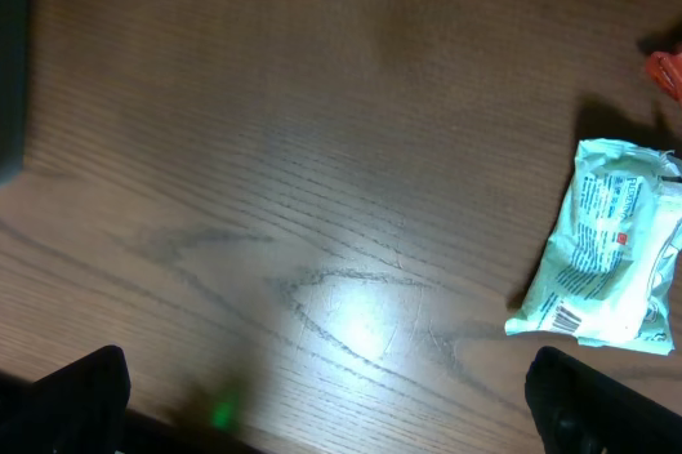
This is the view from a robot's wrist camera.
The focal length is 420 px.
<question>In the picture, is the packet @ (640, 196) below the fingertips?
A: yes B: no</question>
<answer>B</answer>
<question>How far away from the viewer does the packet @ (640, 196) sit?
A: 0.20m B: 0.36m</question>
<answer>A</answer>
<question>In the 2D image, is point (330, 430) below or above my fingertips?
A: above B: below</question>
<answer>B</answer>
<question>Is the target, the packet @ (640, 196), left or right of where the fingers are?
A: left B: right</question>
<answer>B</answer>
